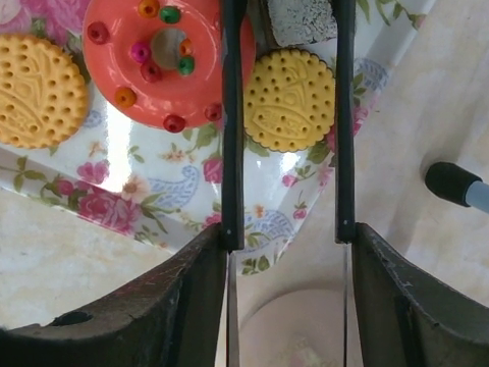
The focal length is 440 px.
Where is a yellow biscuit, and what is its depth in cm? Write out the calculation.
Position in the image: (20, 83)
Edge pixels: (22, 35), (22, 147)
Apparent span = 147 - 35 = 112 px
Real span ≈ 4.6 cm
Distance from the camera = focal length · real span / apparent span = 440 · 4.6 / 112 = 18.1 cm
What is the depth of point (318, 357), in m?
0.20
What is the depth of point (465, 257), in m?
0.27
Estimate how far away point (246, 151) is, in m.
0.22
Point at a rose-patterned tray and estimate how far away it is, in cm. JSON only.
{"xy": [131, 174], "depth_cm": 21.0}
